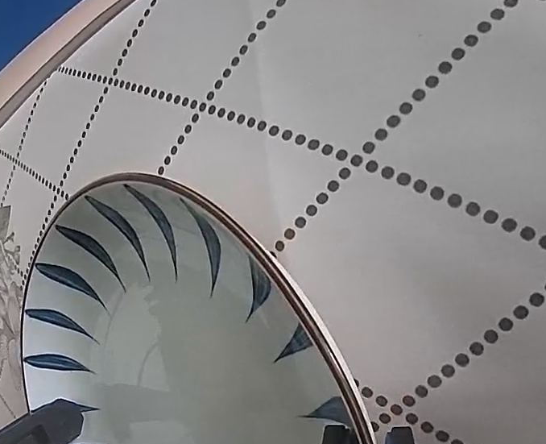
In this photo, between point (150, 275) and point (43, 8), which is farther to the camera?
point (43, 8)

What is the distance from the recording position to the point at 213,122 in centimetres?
16.5

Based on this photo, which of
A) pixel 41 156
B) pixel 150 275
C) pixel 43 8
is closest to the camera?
pixel 150 275

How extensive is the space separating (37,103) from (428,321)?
0.24 meters

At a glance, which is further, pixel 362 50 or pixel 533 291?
pixel 362 50

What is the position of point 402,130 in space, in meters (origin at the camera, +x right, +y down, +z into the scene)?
(0.032, -0.024, 0.124)

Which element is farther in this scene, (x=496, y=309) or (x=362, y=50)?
(x=362, y=50)

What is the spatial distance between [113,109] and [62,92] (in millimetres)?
54

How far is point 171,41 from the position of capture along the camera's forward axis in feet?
0.59

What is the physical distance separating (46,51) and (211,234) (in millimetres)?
187

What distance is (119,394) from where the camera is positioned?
0.648ft

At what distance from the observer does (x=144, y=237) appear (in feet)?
0.55

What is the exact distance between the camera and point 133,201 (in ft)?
0.51

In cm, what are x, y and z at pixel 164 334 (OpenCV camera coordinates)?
(-4.0, 3.9, 17.6)

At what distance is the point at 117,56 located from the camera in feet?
0.66

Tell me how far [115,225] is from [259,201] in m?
0.06

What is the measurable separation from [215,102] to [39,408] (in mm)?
155

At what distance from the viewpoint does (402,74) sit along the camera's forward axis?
124mm

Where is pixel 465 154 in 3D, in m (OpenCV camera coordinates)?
(0.046, -0.017, 0.113)

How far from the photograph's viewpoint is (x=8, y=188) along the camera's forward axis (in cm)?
27.8

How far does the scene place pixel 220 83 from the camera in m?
0.16

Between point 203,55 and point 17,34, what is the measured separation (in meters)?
0.72

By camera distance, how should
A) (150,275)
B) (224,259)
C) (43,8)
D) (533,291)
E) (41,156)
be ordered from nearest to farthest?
1. (533,291)
2. (224,259)
3. (150,275)
4. (41,156)
5. (43,8)
